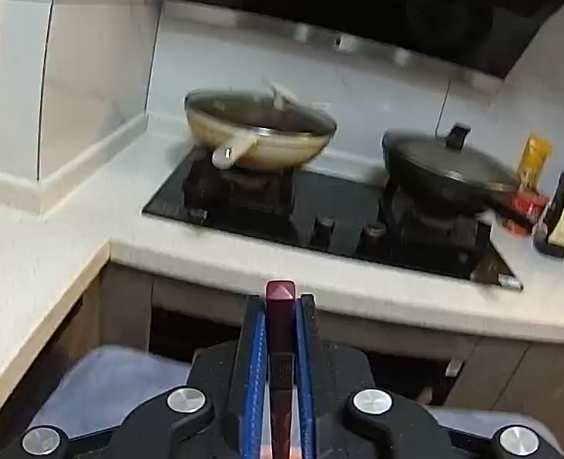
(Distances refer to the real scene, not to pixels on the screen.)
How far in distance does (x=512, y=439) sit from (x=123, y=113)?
1133 millimetres

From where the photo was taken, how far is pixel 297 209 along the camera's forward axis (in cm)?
99.2

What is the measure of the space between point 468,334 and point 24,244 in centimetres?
76.2

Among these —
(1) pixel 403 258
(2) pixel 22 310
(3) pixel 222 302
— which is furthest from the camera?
(1) pixel 403 258

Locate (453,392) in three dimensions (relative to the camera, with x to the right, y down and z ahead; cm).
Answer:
(34.0, 33.1, 86.9)

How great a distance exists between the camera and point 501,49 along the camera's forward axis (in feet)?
3.290

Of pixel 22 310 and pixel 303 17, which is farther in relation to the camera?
pixel 303 17

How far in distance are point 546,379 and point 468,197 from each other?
0.427 metres

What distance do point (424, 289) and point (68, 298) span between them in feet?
1.894

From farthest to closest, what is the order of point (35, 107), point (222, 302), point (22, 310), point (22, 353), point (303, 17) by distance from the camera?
point (303, 17) → point (222, 302) → point (35, 107) → point (22, 310) → point (22, 353)

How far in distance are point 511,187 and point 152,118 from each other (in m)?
0.927

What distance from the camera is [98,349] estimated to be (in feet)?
1.937

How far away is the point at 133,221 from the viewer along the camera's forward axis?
79.6cm

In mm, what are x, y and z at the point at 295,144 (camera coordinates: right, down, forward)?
(25, -157, 873)

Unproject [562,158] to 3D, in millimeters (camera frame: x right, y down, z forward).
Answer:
(837, -194, 1229)

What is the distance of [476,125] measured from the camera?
1.206m

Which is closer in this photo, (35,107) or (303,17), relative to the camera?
(35,107)

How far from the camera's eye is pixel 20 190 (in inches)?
27.98

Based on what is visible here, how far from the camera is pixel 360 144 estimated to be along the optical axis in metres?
1.250

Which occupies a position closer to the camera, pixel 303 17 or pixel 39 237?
pixel 39 237

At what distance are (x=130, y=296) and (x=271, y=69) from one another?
2.279ft

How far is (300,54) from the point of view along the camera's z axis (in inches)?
45.44

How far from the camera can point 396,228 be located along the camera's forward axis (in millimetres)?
984
